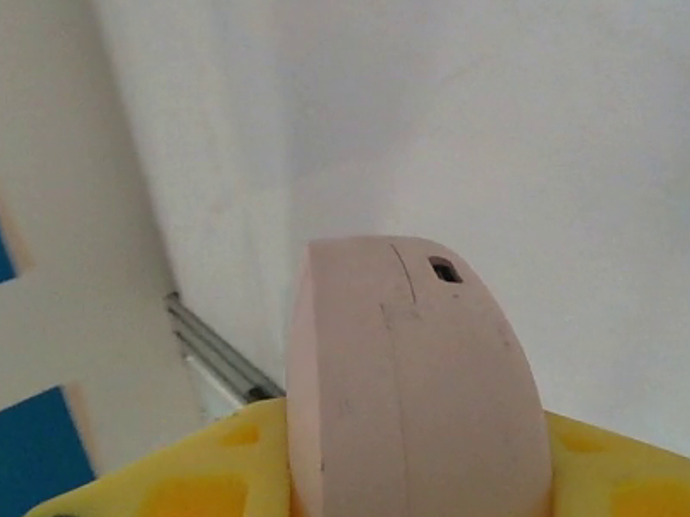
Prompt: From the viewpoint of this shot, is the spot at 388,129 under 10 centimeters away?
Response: no

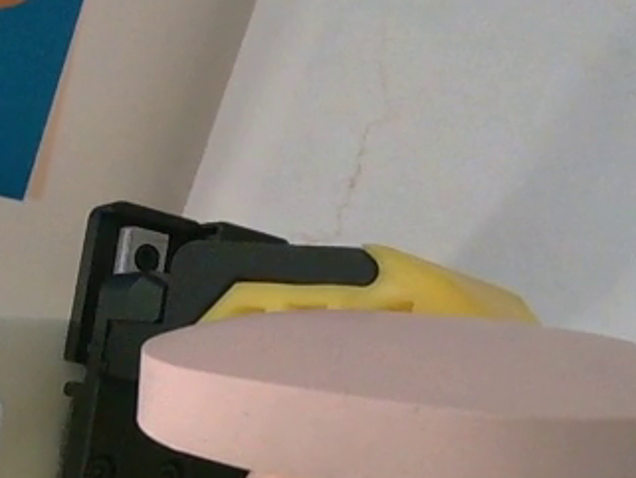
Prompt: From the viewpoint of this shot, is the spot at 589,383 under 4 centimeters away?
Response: no

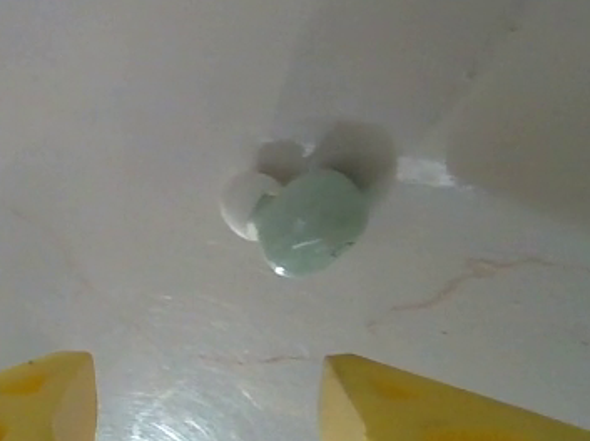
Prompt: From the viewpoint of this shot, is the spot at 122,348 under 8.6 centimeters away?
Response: no

